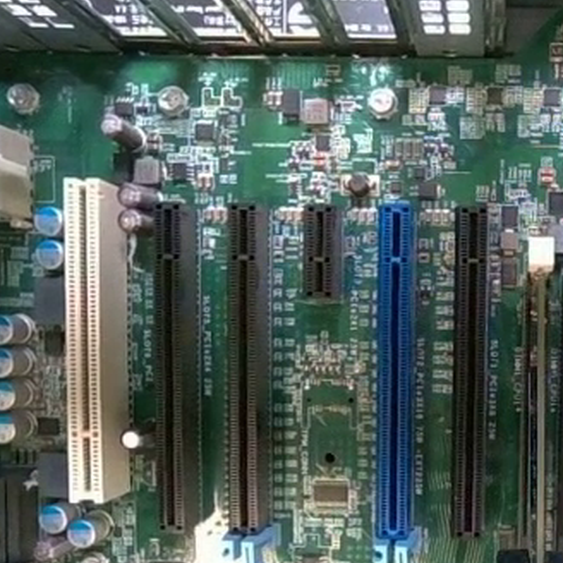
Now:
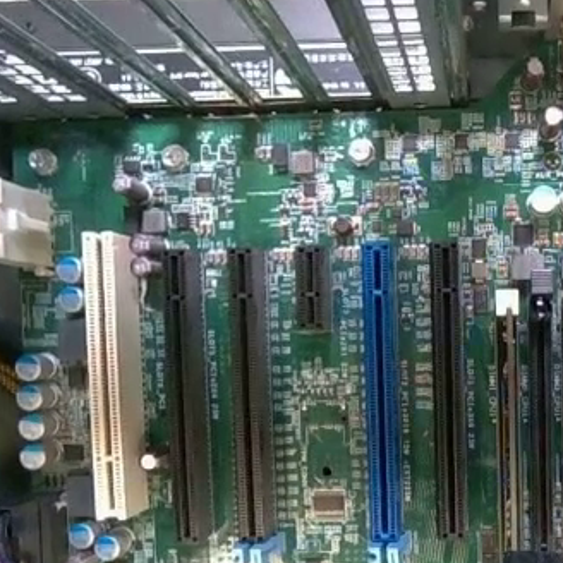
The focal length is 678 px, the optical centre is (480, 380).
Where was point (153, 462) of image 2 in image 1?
[136, 440]
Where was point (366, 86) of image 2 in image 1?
[392, 28]
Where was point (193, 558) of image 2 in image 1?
[177, 549]
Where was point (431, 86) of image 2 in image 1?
[466, 29]
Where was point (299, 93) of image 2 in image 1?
[316, 32]
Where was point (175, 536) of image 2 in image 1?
[158, 523]
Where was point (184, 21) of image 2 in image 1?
out of view
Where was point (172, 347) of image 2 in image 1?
[162, 313]
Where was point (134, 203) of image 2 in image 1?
[125, 150]
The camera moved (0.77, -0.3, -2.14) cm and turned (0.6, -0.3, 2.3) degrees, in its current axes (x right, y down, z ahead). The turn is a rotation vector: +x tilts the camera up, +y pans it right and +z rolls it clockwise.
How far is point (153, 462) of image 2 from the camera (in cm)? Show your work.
Same point in image 1: (136, 440)
Lens distortion: small
Without the rotation = (136, 440) rotated by (-0.6, 0.3, -2.3) degrees = (143, 461)
Parallax in x = 143 − 153 = -10 px
Pixels from centre = 143 − 480 = -337 px
Depth = (focal length × move right − pixels from centre × move ahead) / parallax = (678 × 0.77 − (-337) × (-2.14)) / (-10) = (522.06 − 721.18) / (-10) = -199.12 / (-10) = 19.9 cm
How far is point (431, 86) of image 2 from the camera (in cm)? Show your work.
Same point in image 1: (466, 29)
Lens distortion: small
Without the rotation = (466, 29) rotated by (-0.6, 0.3, -2.3) degrees = (456, 39)
Parallax in y = 39 − 86 = -47 px
Pixels from centre = 39 − 380 = -341 px
Depth = (focal length × move down − pixels from centre × move ahead) / parallax = (678 × (-0.3) − (-341) × (-2.14)) / (-47) = (-203.4 − 729.74) / (-47) = -933.14 / (-47) = 19.9 cm
